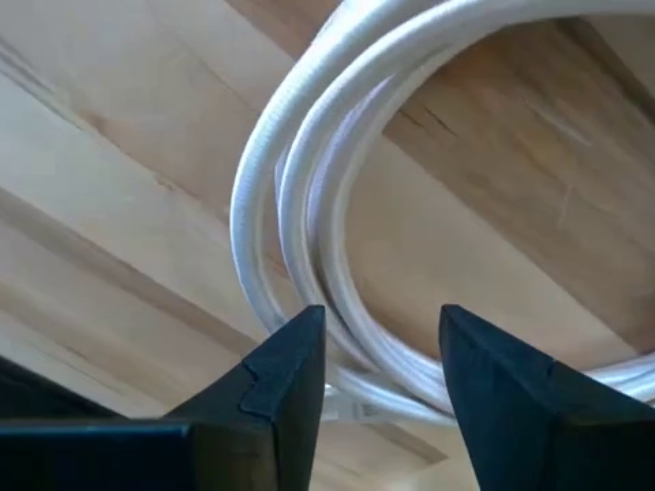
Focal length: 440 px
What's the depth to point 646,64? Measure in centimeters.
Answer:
About 8.9 centimeters
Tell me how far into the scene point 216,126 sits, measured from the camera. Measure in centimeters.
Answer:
About 11.8 centimeters
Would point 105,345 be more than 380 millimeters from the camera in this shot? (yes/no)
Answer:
No
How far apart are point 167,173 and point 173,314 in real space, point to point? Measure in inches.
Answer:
About 2.5 inches
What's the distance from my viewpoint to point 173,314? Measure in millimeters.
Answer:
About 171 millimeters
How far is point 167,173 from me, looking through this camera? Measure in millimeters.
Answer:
About 131 millimeters
